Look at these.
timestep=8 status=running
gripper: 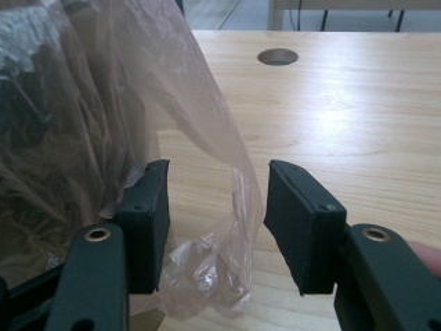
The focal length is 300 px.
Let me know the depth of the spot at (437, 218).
approx. 0.21m
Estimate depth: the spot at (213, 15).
approx. 2.37m
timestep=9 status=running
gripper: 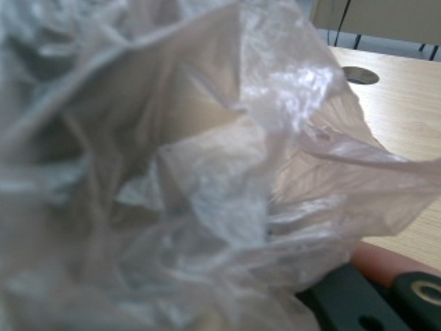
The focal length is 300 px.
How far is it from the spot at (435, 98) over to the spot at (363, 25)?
approx. 1.25m
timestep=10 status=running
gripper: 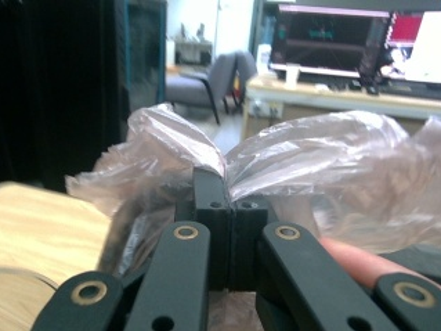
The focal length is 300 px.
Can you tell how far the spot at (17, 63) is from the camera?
approx. 1.20m
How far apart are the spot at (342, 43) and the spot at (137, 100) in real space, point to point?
approx. 1.17m
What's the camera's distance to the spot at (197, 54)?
approx. 4.56m
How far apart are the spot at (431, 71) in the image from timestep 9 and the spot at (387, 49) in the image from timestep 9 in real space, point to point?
approx. 1.95m
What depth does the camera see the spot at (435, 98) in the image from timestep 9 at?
approx. 0.35m
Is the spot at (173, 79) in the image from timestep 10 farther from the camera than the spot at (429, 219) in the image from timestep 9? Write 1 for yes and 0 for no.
1
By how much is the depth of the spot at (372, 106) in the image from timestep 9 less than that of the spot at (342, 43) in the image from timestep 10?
1.35m
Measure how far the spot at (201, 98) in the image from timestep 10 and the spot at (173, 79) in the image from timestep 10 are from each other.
approx. 0.36m
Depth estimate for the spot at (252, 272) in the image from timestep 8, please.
approx. 0.18m
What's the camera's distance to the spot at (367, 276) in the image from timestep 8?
approx. 0.06m
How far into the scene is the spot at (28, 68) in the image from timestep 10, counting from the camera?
approx. 1.21m
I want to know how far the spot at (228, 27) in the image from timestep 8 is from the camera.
approx. 2.19m
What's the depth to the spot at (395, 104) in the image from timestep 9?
approx. 0.34m
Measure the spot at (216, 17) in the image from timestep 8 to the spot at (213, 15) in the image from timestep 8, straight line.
approx. 0.04m
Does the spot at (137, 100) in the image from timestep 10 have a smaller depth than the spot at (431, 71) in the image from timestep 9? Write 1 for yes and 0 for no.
0
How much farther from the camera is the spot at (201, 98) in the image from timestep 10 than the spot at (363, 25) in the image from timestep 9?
1.79m
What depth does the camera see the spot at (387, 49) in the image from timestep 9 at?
approx. 2.06m
